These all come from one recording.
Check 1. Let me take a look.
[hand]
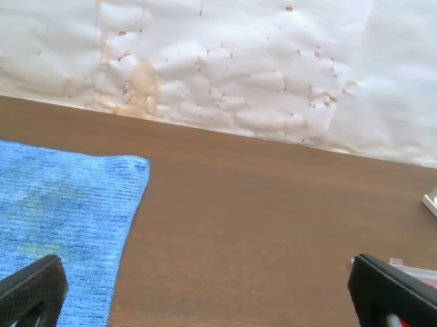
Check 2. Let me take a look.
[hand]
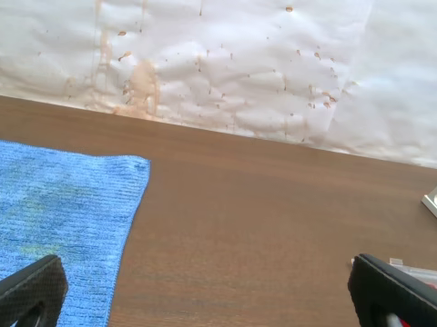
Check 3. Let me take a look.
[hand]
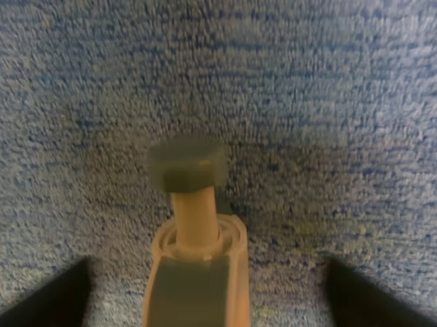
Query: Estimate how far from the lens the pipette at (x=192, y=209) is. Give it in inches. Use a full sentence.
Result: The z-distance from the camera to the pipette at (x=192, y=209) is 3.4 inches.
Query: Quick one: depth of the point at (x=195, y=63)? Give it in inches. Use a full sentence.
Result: The scene depth at the point at (x=195, y=63) is 3.4 inches.
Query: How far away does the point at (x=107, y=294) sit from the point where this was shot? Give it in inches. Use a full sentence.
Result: Relative to the camera, the point at (x=107, y=294) sits at a depth of 5.0 inches.
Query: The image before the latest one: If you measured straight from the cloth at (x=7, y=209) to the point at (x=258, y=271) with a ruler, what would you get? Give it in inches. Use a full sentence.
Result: distance from the cloth at (x=7, y=209) to the point at (x=258, y=271) is roughly 11.2 inches
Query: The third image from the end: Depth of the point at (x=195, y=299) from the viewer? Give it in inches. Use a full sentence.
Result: The point at (x=195, y=299) lies at roughly 10.7 inches from the camera.
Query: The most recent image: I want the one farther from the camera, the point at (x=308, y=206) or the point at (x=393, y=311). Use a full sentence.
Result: Given the point at (x=308, y=206) and the point at (x=393, y=311), the farther one from the lens is the point at (x=308, y=206).
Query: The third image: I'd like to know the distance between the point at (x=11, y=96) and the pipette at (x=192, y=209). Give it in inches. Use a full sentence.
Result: The direct distance between the point at (x=11, y=96) and the pipette at (x=192, y=209) works out to 2.9 inches.
